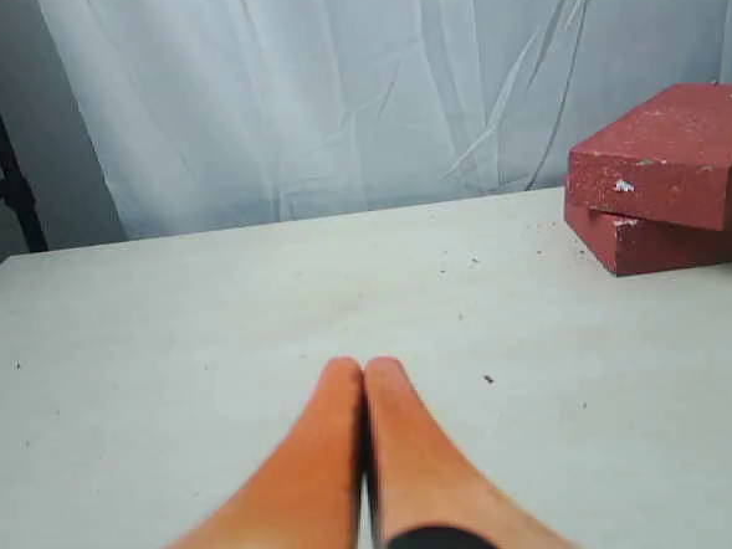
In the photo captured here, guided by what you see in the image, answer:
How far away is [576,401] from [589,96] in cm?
40.6

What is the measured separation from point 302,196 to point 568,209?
0.992ft

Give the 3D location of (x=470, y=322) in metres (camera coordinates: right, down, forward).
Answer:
(0.083, 0.038, 0.492)

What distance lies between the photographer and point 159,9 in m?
0.625

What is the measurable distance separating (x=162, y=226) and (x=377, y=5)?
1.211ft

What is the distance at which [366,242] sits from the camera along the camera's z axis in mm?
641

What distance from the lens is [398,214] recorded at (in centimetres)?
69.3

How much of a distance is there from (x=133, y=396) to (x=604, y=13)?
0.581 m

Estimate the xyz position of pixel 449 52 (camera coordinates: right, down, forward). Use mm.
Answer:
(89, -237, 645)

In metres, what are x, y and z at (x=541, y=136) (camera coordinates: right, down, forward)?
(0.200, -0.158, 0.695)

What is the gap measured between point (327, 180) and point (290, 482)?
2.147ft

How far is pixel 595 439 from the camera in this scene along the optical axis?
374mm

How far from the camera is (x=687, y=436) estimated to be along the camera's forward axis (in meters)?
0.368

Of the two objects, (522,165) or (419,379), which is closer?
(419,379)

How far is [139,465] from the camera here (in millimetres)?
399

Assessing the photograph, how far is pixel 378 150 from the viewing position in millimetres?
698

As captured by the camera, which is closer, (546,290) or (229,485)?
(229,485)

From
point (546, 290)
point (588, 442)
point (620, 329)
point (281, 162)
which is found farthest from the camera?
point (281, 162)

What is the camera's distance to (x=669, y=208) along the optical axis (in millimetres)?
473

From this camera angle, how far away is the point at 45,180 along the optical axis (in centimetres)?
74.0

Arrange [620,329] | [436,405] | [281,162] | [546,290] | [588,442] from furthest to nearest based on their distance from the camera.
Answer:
[281,162] > [546,290] > [620,329] > [436,405] > [588,442]

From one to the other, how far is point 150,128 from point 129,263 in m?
0.160

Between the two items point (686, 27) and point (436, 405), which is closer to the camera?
point (436, 405)
